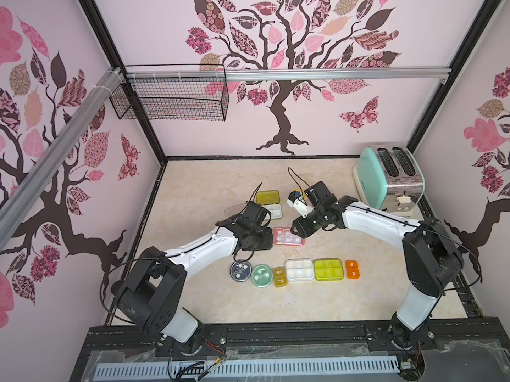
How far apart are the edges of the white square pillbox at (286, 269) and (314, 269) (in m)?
0.096
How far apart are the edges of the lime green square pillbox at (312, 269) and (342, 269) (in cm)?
10.2
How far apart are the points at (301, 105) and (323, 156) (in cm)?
30.0
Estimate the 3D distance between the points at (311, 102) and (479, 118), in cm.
58.4
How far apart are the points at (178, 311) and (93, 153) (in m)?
0.574
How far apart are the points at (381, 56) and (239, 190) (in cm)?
75.3
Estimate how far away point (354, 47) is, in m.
0.900
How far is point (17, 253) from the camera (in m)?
0.563
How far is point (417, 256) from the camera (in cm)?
47.4
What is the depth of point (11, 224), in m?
0.517
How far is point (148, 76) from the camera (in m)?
0.916
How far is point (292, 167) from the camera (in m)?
1.198
